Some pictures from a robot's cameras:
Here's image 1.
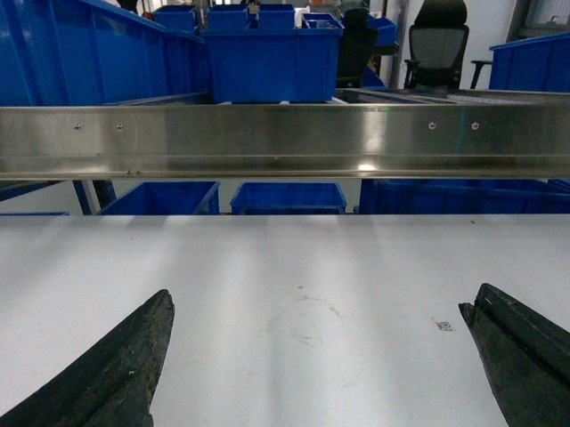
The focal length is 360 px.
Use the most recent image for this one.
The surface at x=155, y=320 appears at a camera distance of 8.6 cm.
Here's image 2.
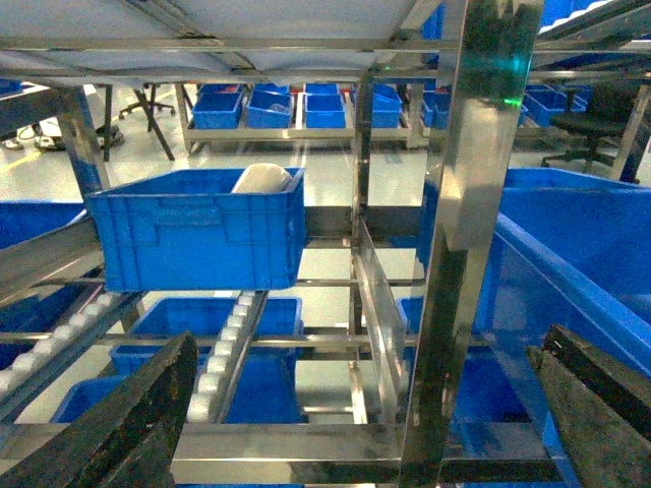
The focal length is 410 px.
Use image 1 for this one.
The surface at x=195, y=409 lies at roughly 29.2 cm from the camera.
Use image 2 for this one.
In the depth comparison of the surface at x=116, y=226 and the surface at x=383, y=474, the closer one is the surface at x=383, y=474.
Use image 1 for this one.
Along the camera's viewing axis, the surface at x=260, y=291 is 42.0 cm out.
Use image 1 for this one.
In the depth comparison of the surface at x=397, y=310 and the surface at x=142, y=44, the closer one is the surface at x=397, y=310.
